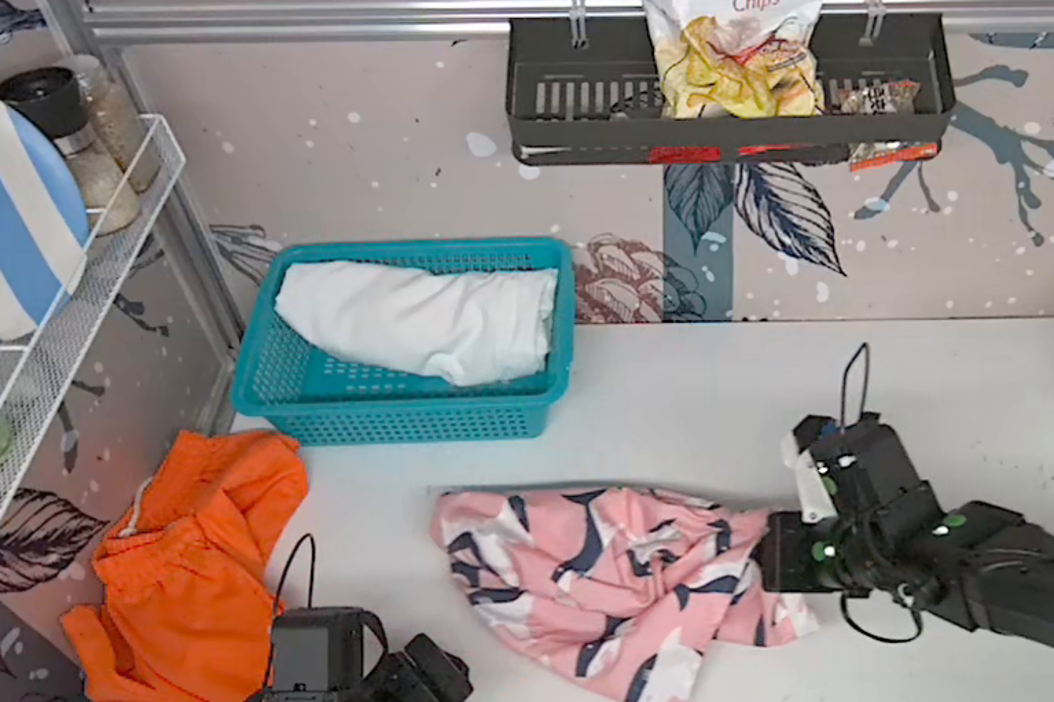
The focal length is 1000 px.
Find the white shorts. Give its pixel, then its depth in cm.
(477, 327), 115.1 cm
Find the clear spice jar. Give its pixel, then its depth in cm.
(114, 162), 86.6 cm
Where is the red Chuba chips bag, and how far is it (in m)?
(735, 26), 0.862 m
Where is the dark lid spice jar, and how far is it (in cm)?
(52, 94), 80.6 cm
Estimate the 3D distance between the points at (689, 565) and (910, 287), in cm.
51.4
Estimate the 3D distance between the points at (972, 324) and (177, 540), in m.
0.946
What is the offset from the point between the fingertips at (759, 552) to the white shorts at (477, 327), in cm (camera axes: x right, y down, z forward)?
-30.1, -22.6, 23.5
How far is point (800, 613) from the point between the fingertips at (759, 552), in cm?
6.6
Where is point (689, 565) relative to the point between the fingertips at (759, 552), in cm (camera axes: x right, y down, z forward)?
-6.4, 1.3, 1.0
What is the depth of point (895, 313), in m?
1.267
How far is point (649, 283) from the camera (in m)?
1.251
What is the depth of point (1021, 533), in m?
0.650
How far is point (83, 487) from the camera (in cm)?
99.0
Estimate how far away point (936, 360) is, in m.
1.222
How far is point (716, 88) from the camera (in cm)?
87.9
